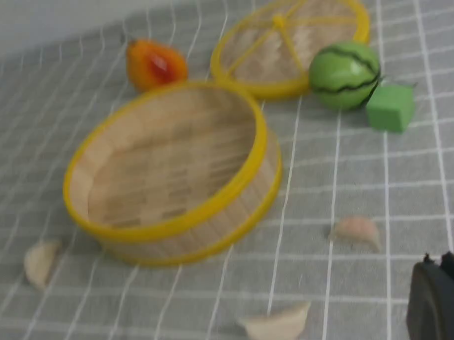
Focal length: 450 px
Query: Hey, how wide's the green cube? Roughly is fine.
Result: 51 millimeters
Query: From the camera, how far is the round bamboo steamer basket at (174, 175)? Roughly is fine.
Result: 479 millimeters
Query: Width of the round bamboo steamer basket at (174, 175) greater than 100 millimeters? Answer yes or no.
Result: yes
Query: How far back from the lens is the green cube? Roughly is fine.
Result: 434 millimeters
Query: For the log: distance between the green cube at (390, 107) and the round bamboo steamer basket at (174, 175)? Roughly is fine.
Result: 231 millimeters
